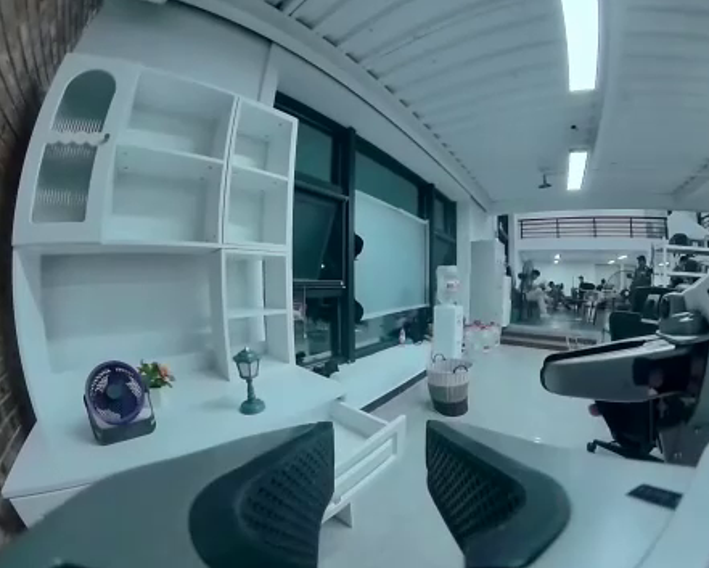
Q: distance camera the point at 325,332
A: 220 centimetres
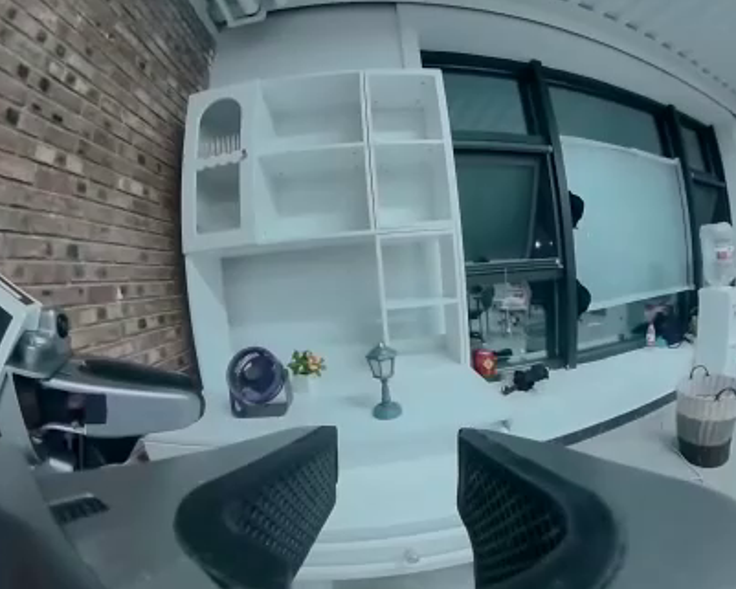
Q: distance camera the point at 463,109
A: 160 centimetres
